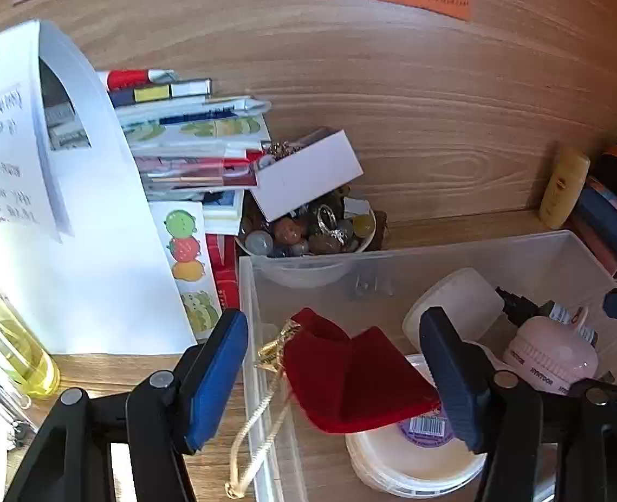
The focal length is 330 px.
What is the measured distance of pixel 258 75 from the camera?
9.01 inches

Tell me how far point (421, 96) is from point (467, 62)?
55 mm

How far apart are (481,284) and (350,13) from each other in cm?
21.1

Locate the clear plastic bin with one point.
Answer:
[275, 419]

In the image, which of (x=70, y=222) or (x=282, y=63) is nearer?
(x=70, y=222)

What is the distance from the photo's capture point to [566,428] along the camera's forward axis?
0.054 meters

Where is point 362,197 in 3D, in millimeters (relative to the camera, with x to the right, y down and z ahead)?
(51, -51, 312)

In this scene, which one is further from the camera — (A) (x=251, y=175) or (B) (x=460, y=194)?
(B) (x=460, y=194)

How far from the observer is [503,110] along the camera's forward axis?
0.260 meters

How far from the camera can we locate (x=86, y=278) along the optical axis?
0.160m

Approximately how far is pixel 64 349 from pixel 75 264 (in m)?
0.100

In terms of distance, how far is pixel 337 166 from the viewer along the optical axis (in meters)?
0.210

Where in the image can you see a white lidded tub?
[415, 458]

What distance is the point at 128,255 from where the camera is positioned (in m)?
0.160

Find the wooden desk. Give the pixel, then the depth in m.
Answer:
(443, 116), 0.263 m

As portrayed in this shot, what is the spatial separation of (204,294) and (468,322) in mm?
161

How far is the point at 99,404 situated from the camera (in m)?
0.070

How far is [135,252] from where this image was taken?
15.9 centimetres

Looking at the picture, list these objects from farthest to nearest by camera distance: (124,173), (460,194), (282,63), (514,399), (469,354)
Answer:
1. (460,194)
2. (282,63)
3. (124,173)
4. (469,354)
5. (514,399)

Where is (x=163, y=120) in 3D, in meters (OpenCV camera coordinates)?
(-0.080, -0.069, 0.157)
